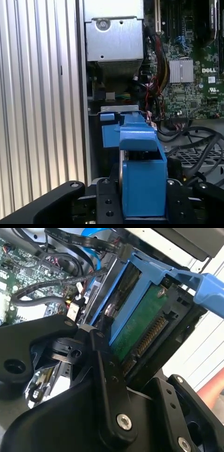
depth at point (218,133): 353 mm.
spatial distance point (194,119) to the blue carrier at (143,187): 293 mm.
camera-nearest of point (96,90) and the blue carrier at (143,187): The blue carrier at (143,187).
Euclidean distance point (116,115) to point (65,107): 180 mm.
est. distance point (34,163) to point (66,135): 86 mm.
nearest to cam (point (65,107)|point (116,115)): Point (116,115).
